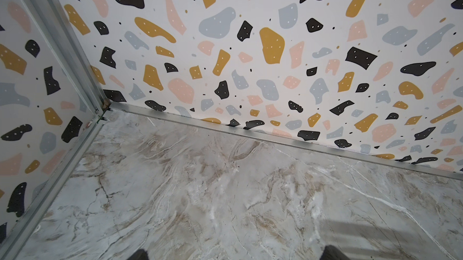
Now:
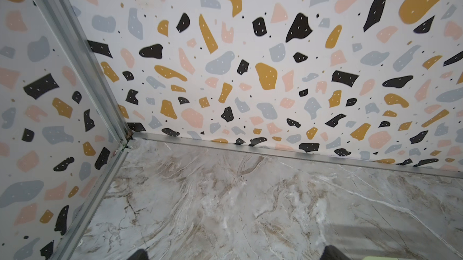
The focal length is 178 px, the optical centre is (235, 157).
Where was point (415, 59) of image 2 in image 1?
[444, 42]
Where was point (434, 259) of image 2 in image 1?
out of view
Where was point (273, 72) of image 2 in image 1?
[280, 42]
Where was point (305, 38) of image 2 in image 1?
[323, 0]
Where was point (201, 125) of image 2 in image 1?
[190, 101]
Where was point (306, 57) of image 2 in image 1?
[321, 26]
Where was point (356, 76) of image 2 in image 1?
[374, 57]
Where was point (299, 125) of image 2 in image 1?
[301, 110]
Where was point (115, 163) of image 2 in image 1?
[88, 137]
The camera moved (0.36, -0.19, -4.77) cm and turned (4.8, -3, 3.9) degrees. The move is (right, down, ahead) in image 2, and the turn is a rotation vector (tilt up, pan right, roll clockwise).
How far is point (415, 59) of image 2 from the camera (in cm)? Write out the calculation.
In image 1: (444, 42)
Lens distortion: small, but non-square pixels can throw off triangulation
Depth ≈ 32.9 cm
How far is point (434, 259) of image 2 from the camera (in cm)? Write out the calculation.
In image 1: out of view, so can't triangulate
Depth ≈ 36.0 cm
